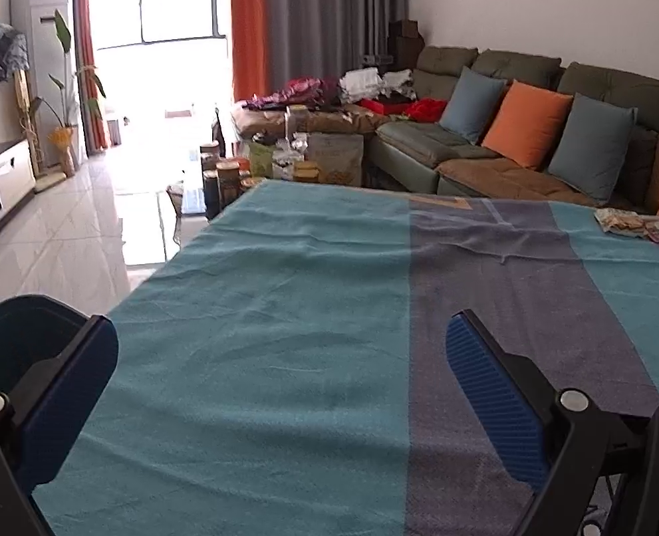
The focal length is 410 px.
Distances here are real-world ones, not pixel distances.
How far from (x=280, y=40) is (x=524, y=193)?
2602 millimetres

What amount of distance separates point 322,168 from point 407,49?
242.7 cm

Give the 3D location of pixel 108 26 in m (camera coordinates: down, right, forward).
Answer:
(-2.172, -2.022, 2.835)

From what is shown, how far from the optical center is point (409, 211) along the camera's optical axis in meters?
0.405

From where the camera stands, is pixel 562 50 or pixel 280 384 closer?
pixel 280 384

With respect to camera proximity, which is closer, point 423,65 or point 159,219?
point 159,219

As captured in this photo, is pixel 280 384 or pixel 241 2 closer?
pixel 280 384

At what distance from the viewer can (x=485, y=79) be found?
183.9 centimetres

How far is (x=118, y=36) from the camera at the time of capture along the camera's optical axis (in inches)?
114.88

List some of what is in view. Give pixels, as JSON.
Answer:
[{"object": "biscuit packet", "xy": [621, 221]}]

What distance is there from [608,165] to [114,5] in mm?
3912

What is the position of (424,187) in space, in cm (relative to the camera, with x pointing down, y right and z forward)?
(-34.4, 42.7, 174.8)

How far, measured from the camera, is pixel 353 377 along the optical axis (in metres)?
0.217

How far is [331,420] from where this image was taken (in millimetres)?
191

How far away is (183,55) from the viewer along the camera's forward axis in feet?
10.738

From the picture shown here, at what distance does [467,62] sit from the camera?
213.4 centimetres

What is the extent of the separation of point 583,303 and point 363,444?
202 mm

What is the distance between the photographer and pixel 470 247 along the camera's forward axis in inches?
13.37
